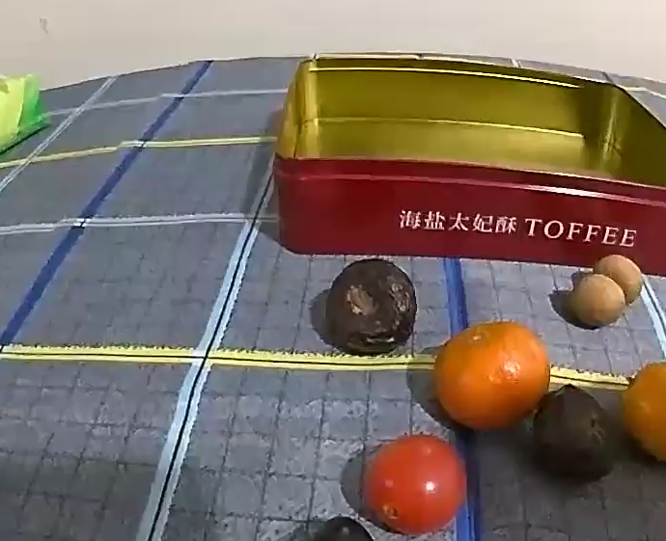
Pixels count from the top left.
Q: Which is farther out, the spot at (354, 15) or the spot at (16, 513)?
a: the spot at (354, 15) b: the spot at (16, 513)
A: a: the spot at (354, 15)
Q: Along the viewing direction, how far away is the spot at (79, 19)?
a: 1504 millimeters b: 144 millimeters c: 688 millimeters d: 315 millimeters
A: c: 688 millimeters
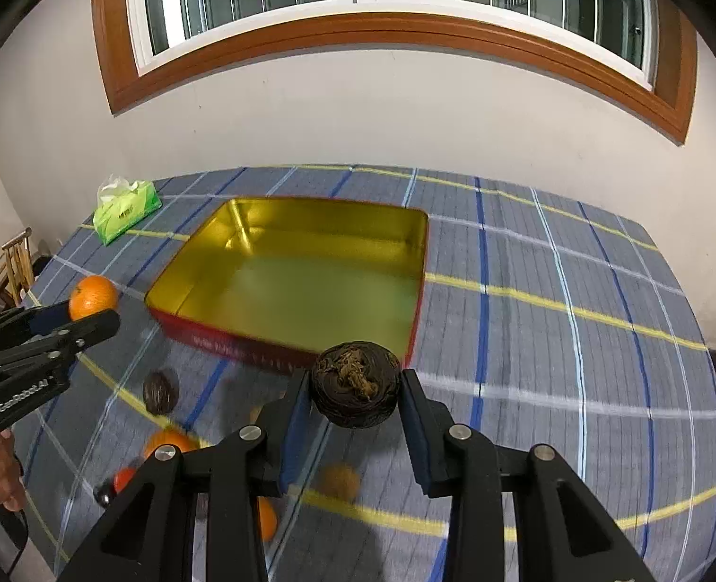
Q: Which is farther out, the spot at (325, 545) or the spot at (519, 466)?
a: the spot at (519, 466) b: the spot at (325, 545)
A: b: the spot at (325, 545)
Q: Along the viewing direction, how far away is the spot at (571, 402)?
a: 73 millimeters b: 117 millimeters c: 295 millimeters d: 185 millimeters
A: d: 185 millimeters
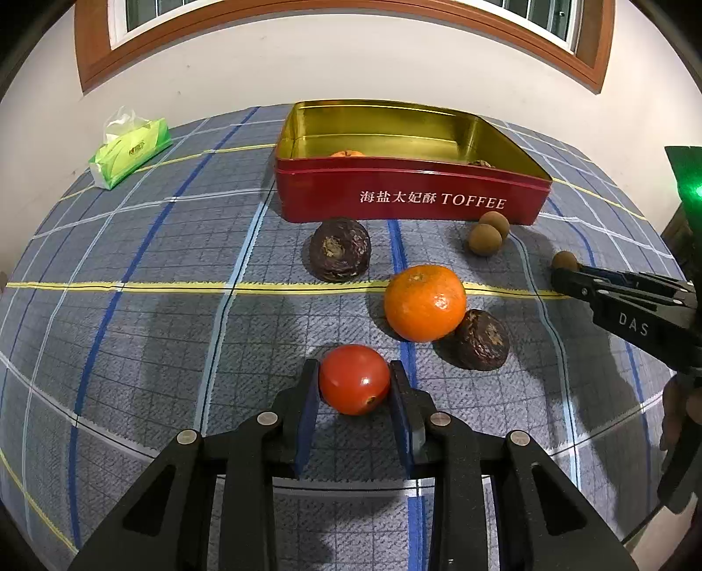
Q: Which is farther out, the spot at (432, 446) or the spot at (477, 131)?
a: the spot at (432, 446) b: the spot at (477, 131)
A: b: the spot at (477, 131)
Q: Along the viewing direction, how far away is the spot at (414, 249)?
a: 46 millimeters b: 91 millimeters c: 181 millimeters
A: c: 181 millimeters
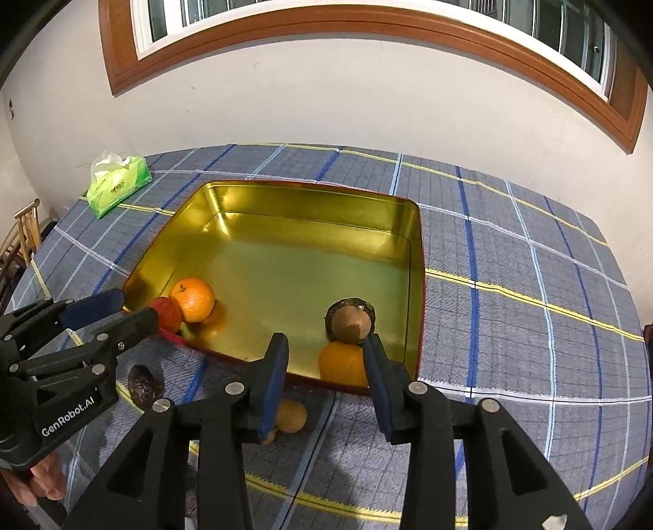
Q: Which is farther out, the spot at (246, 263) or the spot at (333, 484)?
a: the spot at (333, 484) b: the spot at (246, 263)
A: b: the spot at (246, 263)
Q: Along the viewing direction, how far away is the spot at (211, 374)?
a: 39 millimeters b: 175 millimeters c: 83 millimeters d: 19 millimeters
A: b: 175 millimeters
